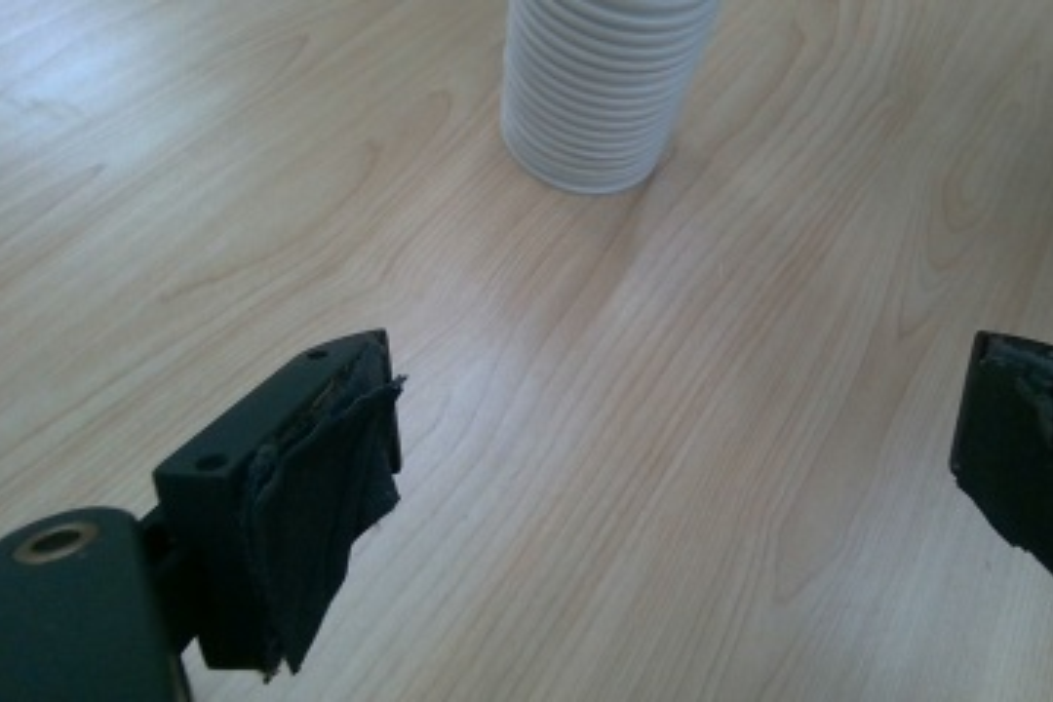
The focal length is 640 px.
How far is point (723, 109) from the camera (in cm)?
31.1
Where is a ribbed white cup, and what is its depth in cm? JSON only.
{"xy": [601, 54], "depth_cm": 20.9}
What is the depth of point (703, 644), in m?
0.198
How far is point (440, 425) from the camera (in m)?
0.212
